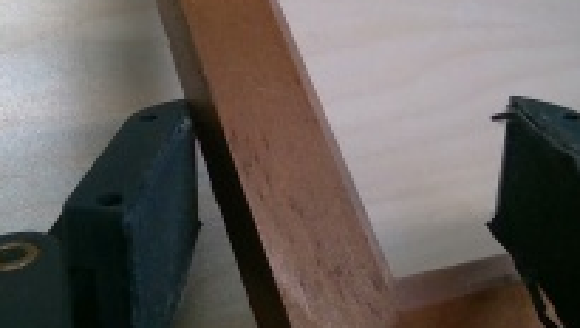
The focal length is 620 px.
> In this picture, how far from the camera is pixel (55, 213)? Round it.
The camera is 4 inches from pixel (55, 213).
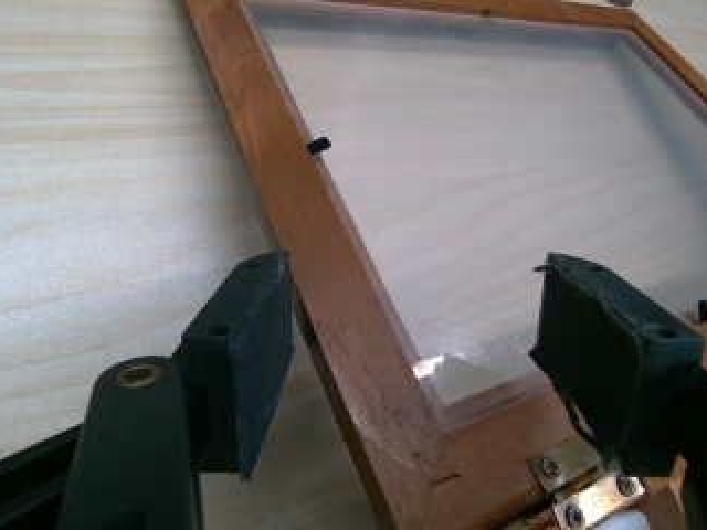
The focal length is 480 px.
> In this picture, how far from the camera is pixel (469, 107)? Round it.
The camera is 8 inches from pixel (469, 107).
